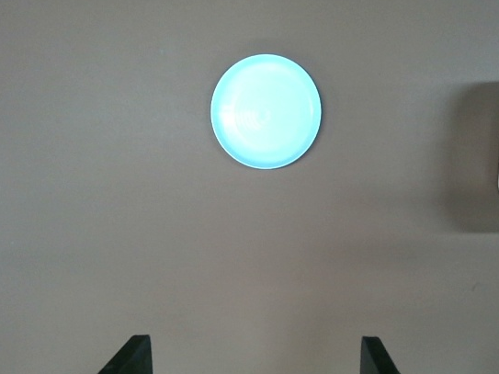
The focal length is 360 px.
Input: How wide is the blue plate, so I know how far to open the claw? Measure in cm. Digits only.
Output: 18.4
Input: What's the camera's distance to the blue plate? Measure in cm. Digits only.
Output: 60.2
